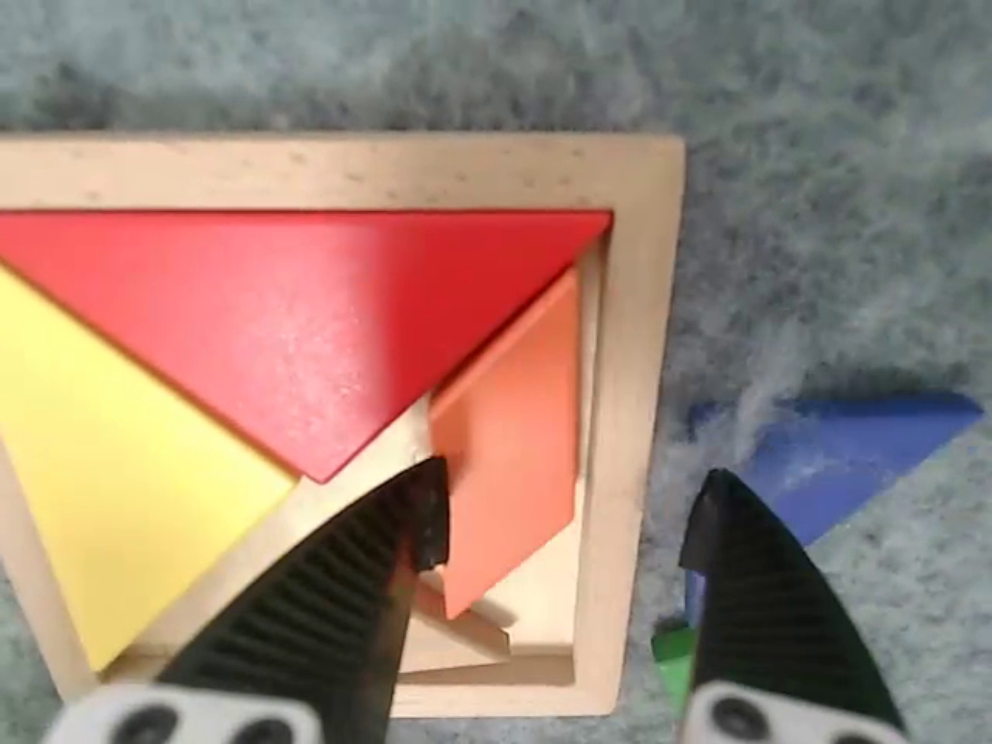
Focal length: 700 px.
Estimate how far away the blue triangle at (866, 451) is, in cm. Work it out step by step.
Real span: about 2.0 cm
Endpoints: (828, 400), (890, 483)
Span in the image = sqrt((890 - 828)^2 + (483 - 400)^2) = 104 px
Distance from the camera = focal length * real span / span in the image = 700 * 2.0 / 104 = 13.5 cm
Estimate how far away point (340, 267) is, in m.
0.110
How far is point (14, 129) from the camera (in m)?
0.116
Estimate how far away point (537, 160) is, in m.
0.103
